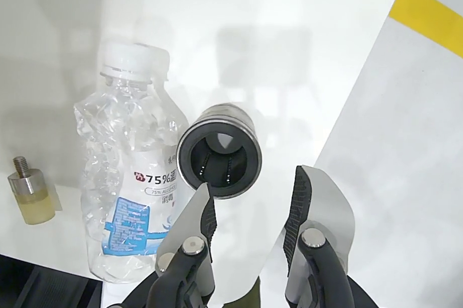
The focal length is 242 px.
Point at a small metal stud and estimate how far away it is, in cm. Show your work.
Location: (33, 197)
Edge pixels: (17, 157), (44, 222)
Apparent size = √((44 - 17)² + (222 - 157)²) = 70 px
Actual size ≈ 6.1 cm
Depth = focal length × actual size / apparent size = 242 × 6.1 / 70 = 21.1 cm
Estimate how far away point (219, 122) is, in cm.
13.4
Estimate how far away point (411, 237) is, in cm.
99.4
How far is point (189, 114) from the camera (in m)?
0.196
